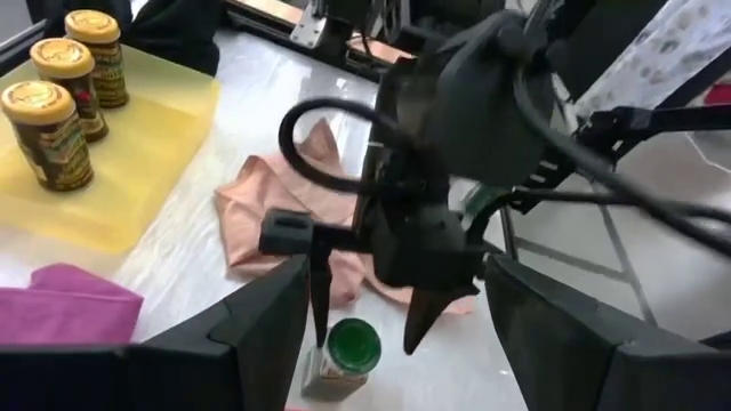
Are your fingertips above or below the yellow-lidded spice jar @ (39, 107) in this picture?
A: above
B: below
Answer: B
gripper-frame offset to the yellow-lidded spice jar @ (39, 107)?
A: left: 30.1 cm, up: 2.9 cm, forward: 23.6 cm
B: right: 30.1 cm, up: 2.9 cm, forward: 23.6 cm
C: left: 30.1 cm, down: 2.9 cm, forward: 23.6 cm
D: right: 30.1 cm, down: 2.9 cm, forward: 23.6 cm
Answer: A
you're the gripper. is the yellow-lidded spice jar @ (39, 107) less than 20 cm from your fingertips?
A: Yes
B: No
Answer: B
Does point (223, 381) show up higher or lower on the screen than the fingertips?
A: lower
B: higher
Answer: A
